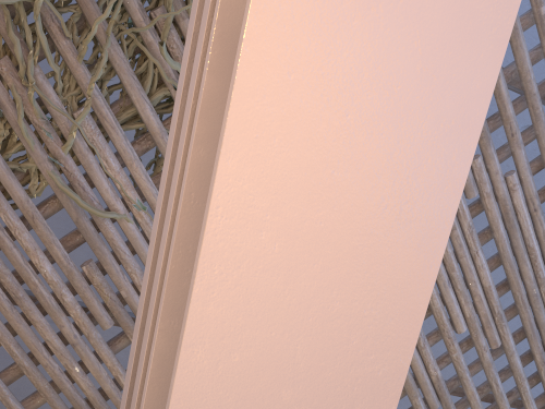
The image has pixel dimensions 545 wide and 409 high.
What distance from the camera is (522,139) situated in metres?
2.56

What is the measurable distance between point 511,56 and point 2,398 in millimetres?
2525

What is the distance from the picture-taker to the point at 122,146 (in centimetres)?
213

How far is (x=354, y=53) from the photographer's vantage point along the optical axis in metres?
0.57

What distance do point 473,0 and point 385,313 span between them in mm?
172

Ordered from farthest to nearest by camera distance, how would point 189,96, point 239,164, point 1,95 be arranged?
point 1,95 → point 189,96 → point 239,164

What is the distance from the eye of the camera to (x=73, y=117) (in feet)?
6.94

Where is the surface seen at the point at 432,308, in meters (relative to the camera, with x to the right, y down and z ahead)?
(0.41, 0.24, 2.47)

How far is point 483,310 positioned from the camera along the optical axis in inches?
99.1

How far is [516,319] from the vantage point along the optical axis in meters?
4.01

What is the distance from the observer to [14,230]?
6.79ft

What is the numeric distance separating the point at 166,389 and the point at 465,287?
194cm

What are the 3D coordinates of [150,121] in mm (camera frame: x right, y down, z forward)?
(-247, -148, 2149)

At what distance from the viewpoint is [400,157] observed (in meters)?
0.58

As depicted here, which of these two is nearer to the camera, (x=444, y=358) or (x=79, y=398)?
(x=79, y=398)

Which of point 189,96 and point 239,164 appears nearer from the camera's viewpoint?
point 239,164

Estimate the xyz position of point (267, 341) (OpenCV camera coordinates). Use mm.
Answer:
(-5, 77, 573)

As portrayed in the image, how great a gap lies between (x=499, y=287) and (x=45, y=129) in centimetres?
124

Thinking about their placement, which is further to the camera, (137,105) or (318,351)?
(137,105)

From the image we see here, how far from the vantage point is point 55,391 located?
2.13 meters

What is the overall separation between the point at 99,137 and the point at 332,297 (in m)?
1.59

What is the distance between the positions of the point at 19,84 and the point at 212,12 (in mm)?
1474

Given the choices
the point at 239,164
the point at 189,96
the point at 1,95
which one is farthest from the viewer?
the point at 1,95
